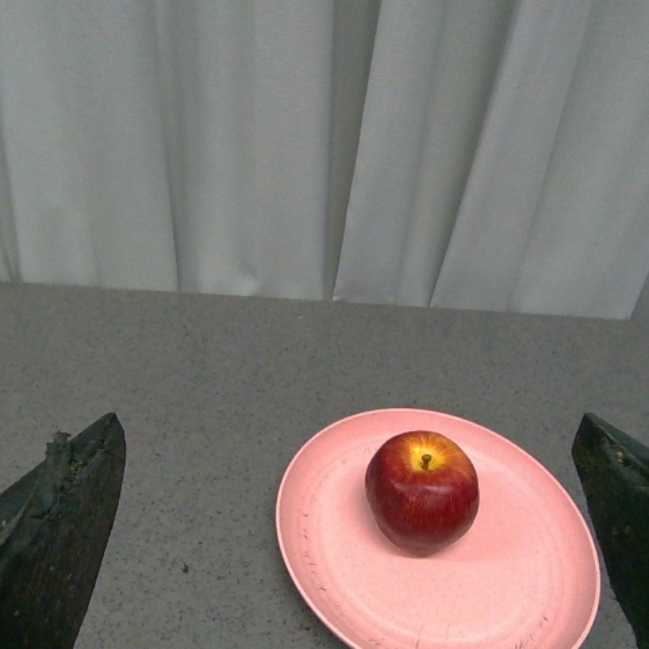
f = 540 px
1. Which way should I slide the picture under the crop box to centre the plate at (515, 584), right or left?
left
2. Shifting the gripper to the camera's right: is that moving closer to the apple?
yes
